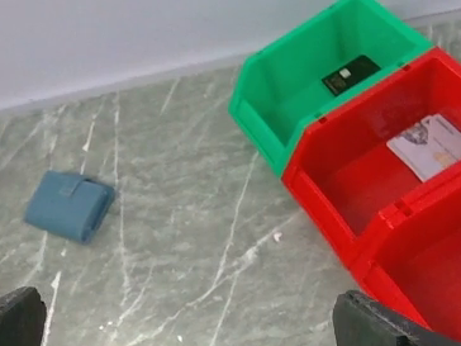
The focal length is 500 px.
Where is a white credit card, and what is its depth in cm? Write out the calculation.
Pixel: (432, 145)
Edges: (405, 163), (456, 129)
Size in the image = √((456 - 405)² + (163 - 129)²) = 61 px
Physical size ≈ 5.9 cm
Distance from the camera = focal length · physical size / size in the image = 500 · 5.9 / 61 = 48.4 cm
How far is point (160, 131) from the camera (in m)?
0.633
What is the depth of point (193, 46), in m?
0.647
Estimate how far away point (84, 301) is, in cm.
55.4
